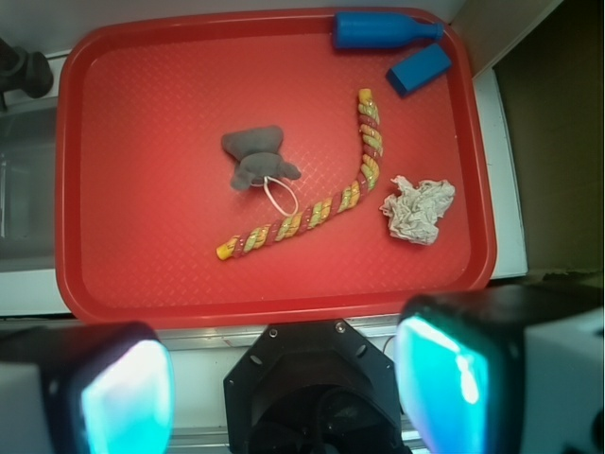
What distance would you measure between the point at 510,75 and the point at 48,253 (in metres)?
0.49

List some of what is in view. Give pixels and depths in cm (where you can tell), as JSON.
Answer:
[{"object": "twisted rope", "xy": [323, 212]}, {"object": "white paper", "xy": [418, 211], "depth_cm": 26.6}, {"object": "tray", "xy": [71, 189], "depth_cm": 28.4}]

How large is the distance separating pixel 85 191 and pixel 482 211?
375mm

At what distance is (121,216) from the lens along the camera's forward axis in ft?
0.95

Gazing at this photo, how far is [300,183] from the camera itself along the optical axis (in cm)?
29.6

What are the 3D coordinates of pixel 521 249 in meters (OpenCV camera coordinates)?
(0.233, 0.018, 0.297)

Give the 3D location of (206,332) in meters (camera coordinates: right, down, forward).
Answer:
(-0.074, 0.092, 0.282)

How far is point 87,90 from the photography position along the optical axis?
0.30 meters

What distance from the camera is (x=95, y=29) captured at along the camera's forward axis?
0.971 feet

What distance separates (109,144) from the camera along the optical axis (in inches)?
11.66

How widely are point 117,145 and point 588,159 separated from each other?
1.349 ft

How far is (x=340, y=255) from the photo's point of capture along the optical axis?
0.29m

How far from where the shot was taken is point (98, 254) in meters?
0.29

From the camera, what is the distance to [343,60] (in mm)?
308

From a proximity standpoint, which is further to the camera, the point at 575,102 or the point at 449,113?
the point at 449,113

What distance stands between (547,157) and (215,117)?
1.020 feet
